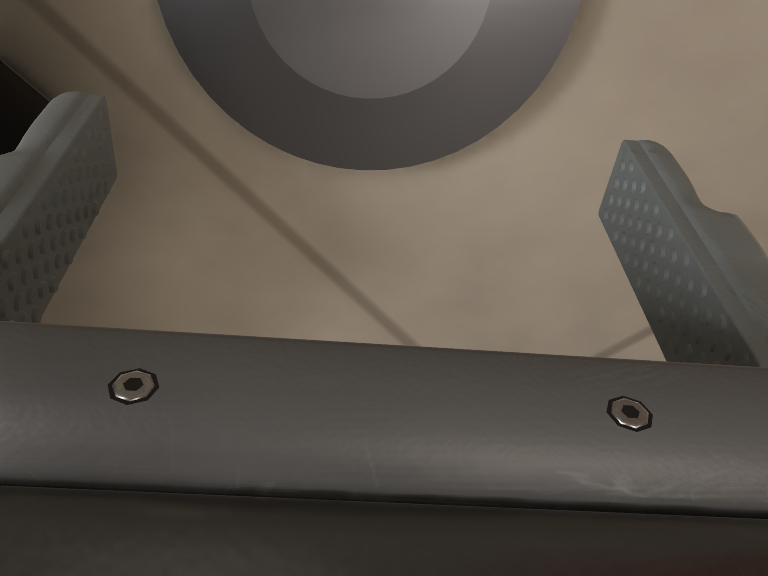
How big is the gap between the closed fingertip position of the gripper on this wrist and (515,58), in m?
0.184

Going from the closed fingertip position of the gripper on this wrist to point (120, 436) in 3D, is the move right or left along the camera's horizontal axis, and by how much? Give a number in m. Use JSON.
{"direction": "left", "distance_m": 0.020}

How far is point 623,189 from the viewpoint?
156 millimetres

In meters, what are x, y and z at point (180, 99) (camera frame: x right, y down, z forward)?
(-0.097, -0.090, 0.343)

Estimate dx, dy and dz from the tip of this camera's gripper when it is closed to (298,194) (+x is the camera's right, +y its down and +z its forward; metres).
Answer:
(-0.041, -0.020, 0.216)

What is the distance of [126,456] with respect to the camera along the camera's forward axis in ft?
0.211

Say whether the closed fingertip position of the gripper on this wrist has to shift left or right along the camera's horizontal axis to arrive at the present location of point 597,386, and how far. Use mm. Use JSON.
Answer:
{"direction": "right", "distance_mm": 27}

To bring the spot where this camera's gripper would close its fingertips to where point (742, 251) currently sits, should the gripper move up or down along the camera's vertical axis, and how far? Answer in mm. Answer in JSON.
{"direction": "down", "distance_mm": 23}

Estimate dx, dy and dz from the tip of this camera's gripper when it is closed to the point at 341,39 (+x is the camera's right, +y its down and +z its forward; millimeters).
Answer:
(-14, -77, 147)

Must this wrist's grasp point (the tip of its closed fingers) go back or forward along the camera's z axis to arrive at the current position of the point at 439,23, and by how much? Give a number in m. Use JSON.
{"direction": "forward", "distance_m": 0.144}

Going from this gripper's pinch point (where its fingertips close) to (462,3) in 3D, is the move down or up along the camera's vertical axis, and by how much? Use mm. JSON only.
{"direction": "up", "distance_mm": 89}

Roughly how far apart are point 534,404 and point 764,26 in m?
0.324

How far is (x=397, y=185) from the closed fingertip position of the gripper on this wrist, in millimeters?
215

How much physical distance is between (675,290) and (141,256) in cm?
32.9

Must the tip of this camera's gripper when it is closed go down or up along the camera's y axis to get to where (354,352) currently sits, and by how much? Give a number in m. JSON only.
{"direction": "down", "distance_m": 0.036}

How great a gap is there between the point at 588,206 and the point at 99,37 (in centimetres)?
25.4

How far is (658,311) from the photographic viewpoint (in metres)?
0.135

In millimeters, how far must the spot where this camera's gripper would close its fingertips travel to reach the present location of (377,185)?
215

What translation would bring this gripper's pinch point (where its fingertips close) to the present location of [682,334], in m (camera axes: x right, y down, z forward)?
(0.056, 0.037, -0.036)

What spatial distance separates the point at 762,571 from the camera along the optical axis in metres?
0.061
